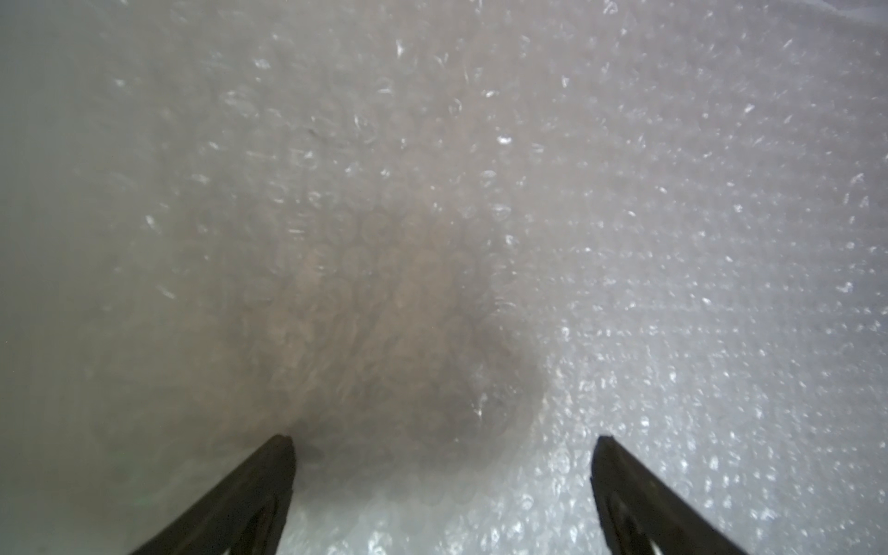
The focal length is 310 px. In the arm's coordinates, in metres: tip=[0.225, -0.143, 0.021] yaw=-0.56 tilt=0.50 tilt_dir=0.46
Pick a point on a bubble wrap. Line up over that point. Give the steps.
Bubble wrap: pixel (439, 237)
Spot straight below the gripper: (435, 433)
Offset right in the picture: about 0.002 m
Offset up in the picture: about 0.061 m
Picture right, in the arm's axes = (cos(yaw), sin(yaw)) = (cos(-0.56), sin(-0.56)) = (0.847, -0.531)
Picture up, in the arm's axes = (-sin(yaw), cos(yaw)) = (0.531, 0.847)
Move = offset right * picture right + offset up * picture up = 0.002 * (0.847, -0.531) + 0.061 * (0.531, 0.847) = (0.034, 0.051) m
Goal = tip + move = (0.225, -0.143) + (0.034, 0.051) = (0.259, -0.092) m
Length of the move = sqrt(0.034^2 + 0.051^2) = 0.061 m
Lined up before the move (within 0.02 m)? 0.061 >= 0.02, so no
